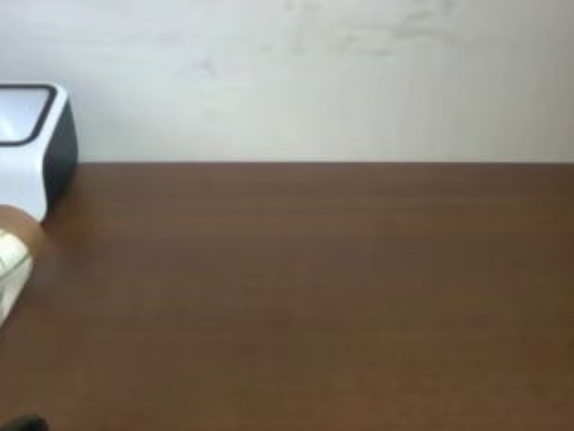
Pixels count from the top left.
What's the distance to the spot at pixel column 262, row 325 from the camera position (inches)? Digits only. 15.5
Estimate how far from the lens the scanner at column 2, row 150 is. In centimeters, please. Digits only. 50.3
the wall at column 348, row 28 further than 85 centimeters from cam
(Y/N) N.
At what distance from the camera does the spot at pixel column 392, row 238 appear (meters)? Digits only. 0.492
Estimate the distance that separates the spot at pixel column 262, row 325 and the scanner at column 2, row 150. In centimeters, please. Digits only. 26.8
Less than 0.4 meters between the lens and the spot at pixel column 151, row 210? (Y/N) N.
